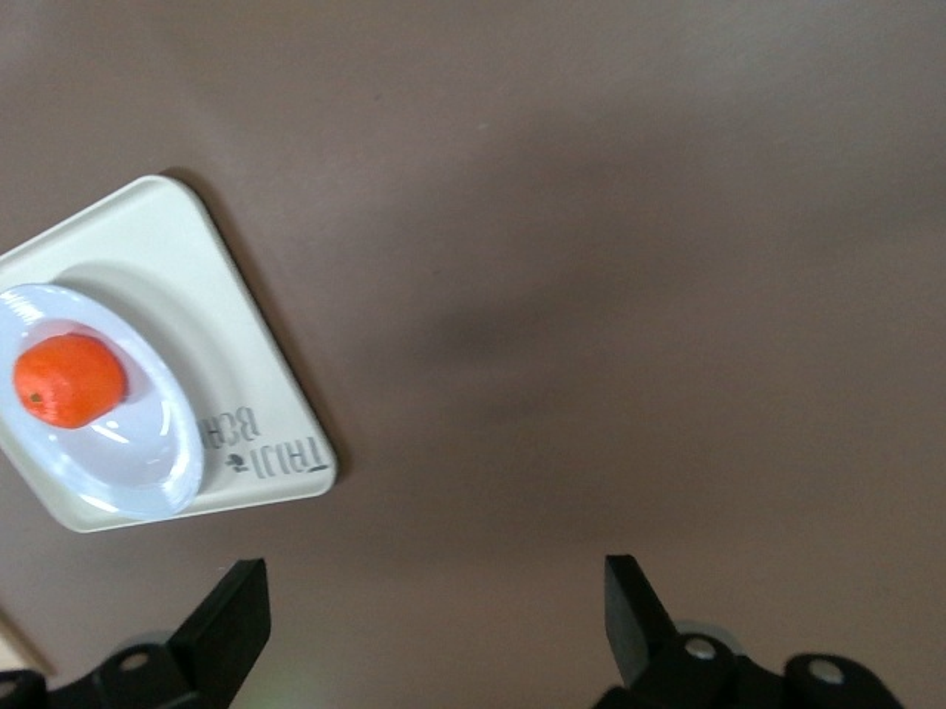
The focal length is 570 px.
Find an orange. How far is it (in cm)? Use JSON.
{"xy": [70, 380], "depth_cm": 43.4}
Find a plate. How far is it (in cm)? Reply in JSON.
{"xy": [133, 461], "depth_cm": 53.2}
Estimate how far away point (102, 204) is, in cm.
40.2
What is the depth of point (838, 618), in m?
0.375
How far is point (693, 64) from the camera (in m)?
0.269
